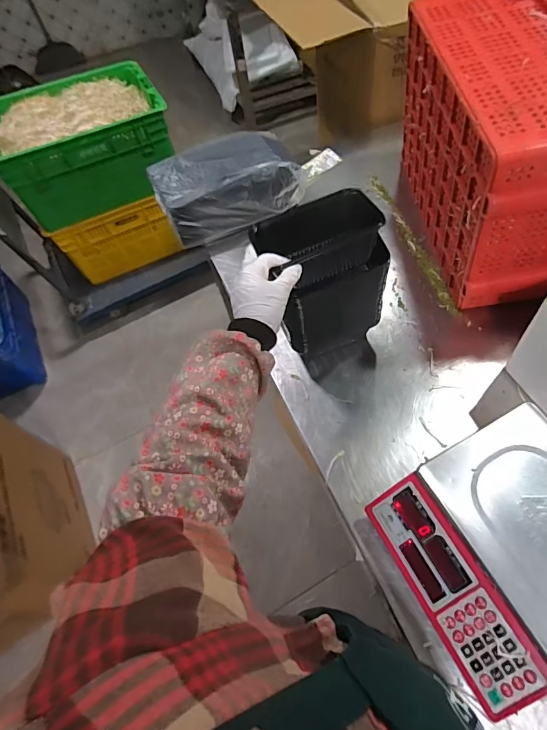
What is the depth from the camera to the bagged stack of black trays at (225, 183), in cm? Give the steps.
Opposite edges: (163, 211), (293, 157)
Real size parallel to the image plane ≈ 34.3 cm
Size in pixels = √((293 − 163)² + (211 − 157)²) = 141 px
Focal length ≈ 430 px
Distance from the camera = focal length × real size ÷ size in pixels = 430 × 34.3 ÷ 141 = 104.6 cm
